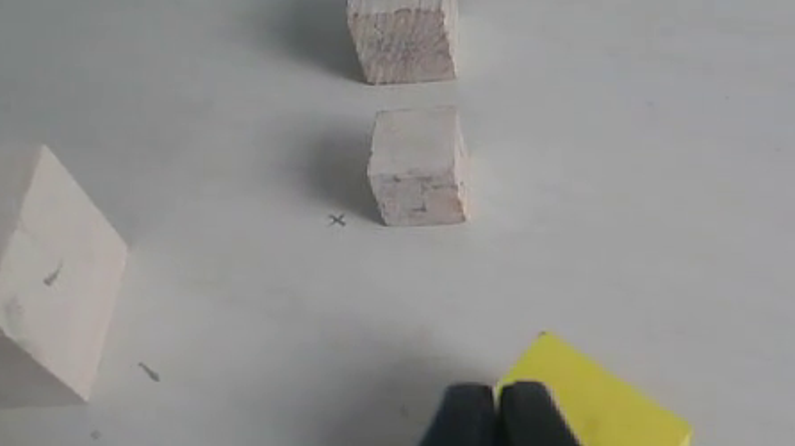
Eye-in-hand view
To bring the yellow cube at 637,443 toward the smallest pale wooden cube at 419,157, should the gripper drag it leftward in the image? yes
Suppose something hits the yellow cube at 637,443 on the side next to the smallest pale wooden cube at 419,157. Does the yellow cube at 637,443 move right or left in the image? right
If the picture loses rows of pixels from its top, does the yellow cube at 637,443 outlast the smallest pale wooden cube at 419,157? yes
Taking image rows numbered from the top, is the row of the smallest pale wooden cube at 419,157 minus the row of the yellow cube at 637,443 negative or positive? negative
